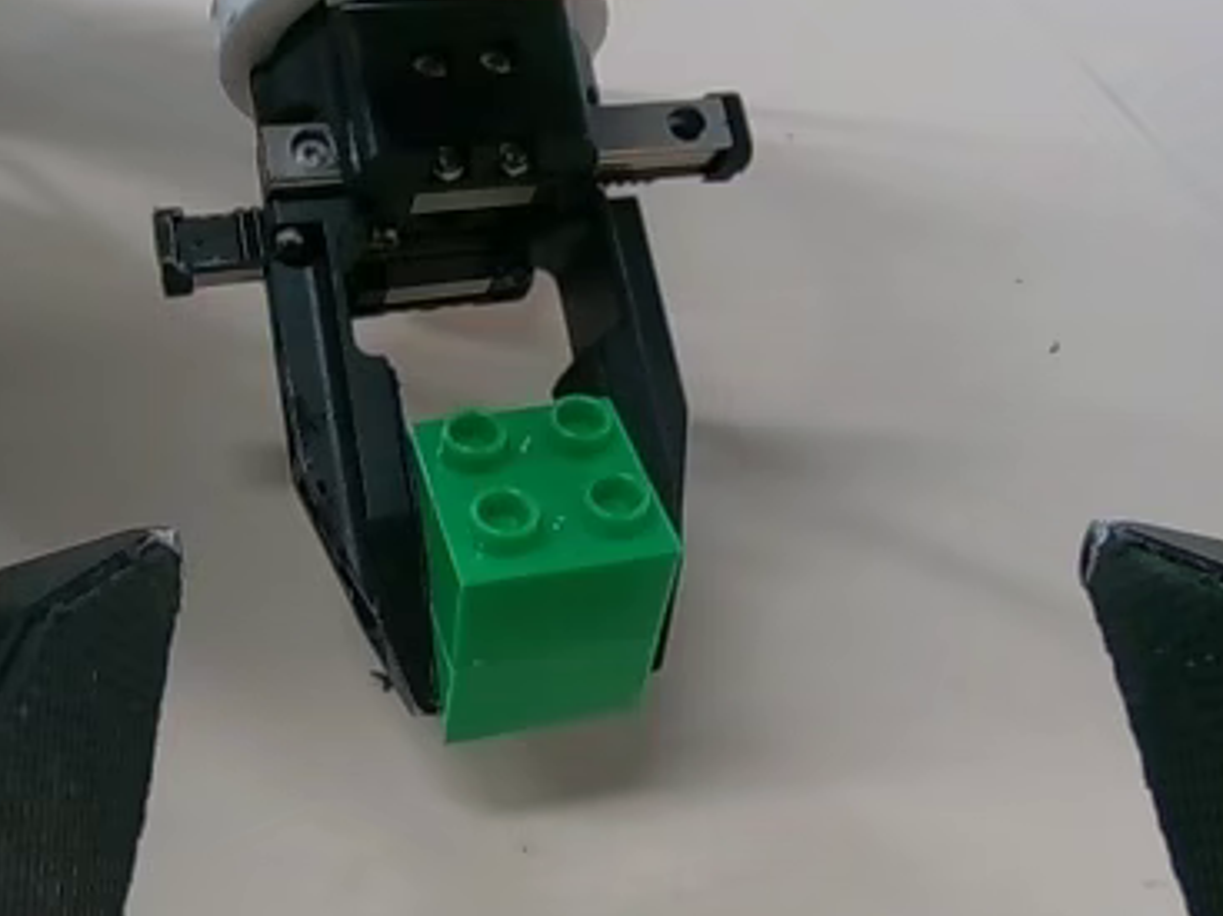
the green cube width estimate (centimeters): 3.3
